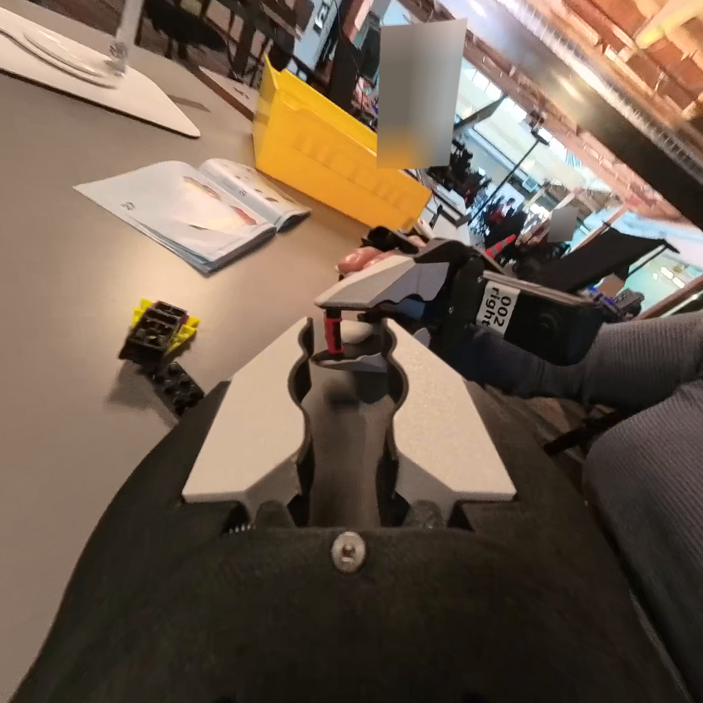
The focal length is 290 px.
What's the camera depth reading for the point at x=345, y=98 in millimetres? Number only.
2039
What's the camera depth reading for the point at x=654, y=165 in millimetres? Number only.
4643
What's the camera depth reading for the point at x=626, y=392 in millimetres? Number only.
321
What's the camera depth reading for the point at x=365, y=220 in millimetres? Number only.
538
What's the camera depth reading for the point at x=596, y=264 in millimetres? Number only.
975
